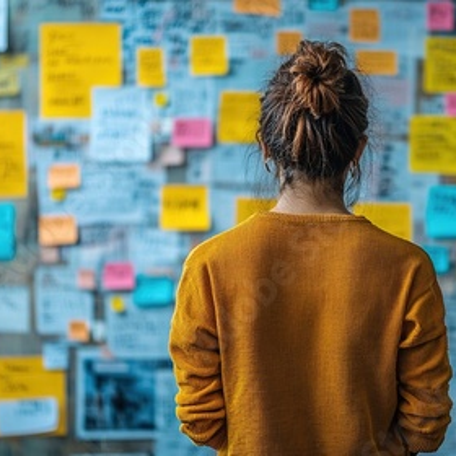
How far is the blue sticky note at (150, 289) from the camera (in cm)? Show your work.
Endpoints: (132, 291), (174, 291)
True size ~ 13.0 cm
Size in the image = 174 - 132 = 42 px
Focal length ~ 950 px
Distance = focal length * true size / size in the image = 950 * 13.0 / 42 = 294.0 cm
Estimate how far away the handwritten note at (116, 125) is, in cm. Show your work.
Endpoints: (122, 87), (122, 163)
True size ~ 23.4 cm
Size in the image = 163 - 87 = 76 px
Distance = focal length * true size / size in the image = 950 * 23.4 / 76 = 292.5 cm
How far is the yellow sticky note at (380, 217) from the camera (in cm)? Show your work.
Endpoints: (353, 211), (412, 213)
True size ~ 18.6 cm
Size in the image = sqrt((412 - 353)**2 + (213 - 211)**2) = 59 px
Distance = focal length * true size / size in the image = 950 * 18.6 / 59 = 299.5 cm
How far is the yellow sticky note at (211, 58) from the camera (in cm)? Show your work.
Endpoints: (209, 35), (209, 76)
True size ~ 12.7 cm
Size in the image = 76 - 35 = 41 px
Distance = focal length * true size / size in the image = 950 * 12.7 / 41 = 294.3 cm
